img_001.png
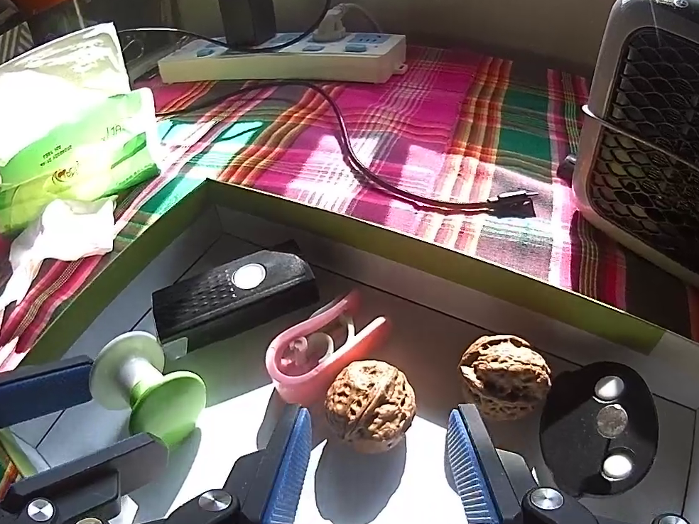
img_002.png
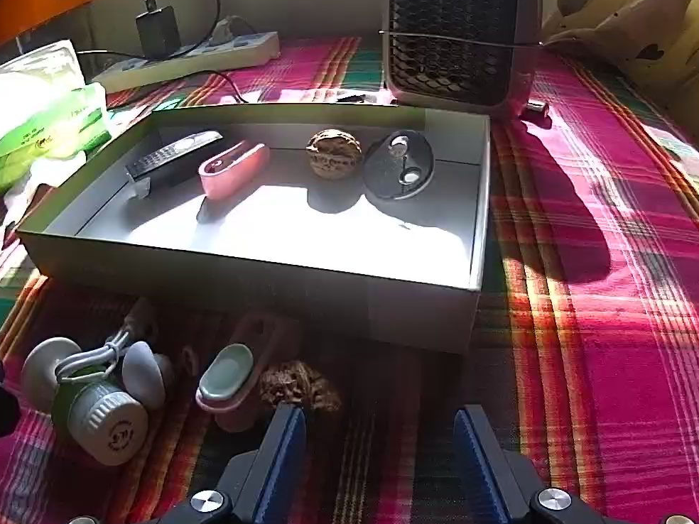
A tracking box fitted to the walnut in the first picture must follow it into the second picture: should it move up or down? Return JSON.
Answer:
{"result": "up"}
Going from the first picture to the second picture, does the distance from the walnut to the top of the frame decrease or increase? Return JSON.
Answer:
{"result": "decrease"}
